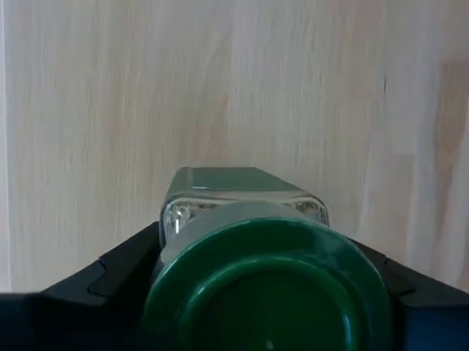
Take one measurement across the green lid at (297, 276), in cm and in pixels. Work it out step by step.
Physical size ≈ 4.3 cm
Edge pixels: (156, 276), (379, 276)
Size in the image = 379 - 156 = 223 px
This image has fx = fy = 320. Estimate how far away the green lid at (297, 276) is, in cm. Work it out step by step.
Distance = focal length × physical size / size in the image = 320 × 4.3 / 223 = 6.2 cm
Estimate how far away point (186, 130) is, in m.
0.168
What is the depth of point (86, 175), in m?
0.173
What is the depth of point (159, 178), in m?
0.172
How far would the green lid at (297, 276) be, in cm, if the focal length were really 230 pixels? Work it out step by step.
Distance = focal length × physical size / size in the image = 230 × 4.3 / 223 = 4.4 cm
